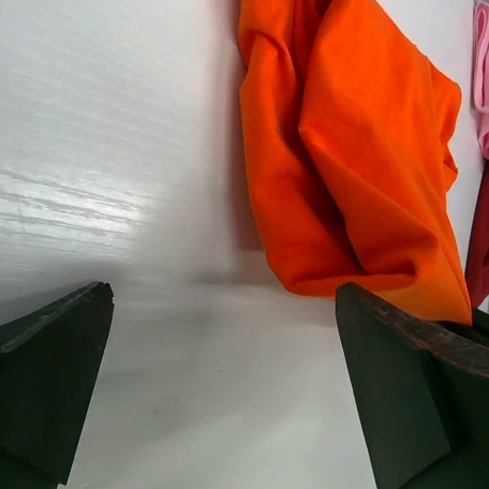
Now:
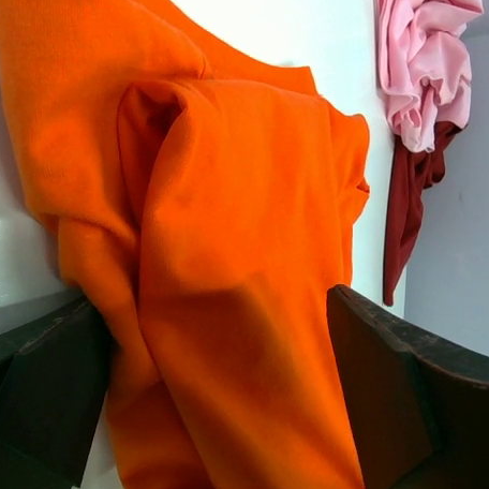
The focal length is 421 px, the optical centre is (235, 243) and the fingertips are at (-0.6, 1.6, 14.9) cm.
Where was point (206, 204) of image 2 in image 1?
[348, 60]
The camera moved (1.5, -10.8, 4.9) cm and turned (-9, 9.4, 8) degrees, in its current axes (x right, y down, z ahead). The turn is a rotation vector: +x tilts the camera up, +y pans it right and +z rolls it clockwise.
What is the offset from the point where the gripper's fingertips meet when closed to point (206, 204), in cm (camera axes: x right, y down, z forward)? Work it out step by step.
Match in image 1: (348, 60)
Lens distortion: small
Corrected for the turn = (348, 60) rotated by (9, -9.4, -8) degrees = (251, -29)
Parallax in y = -29 − 204 = -233 px
Pixels from centre = -29 − 243 = -272 px
Depth = (focal length × move down − pixels from centre × move ahead) / parallax = (421 × (-10.8) − (-272) × 4.9) / (-233) = (-4546.8 − (-1332.8)) / (-233) = -3214 / (-233) = 13.8 cm
Right of the camera = (x − centre x) × depth / focal length = (206 − 235) × 13.8 / 421 = -1.0 cm
Down from the camera = (y − centre y) × depth / focal length = (204 − 243) × 13.8 / 421 = -1.3 cm
From the fingertips = (right, down, depth) − fingertips = (-1.0, -1.3, 13.8) − (-0.6, 1.6, 14.9) = (-0.4, -2.9, -1.1) cm
Would the fingertips close on that exact spot? no
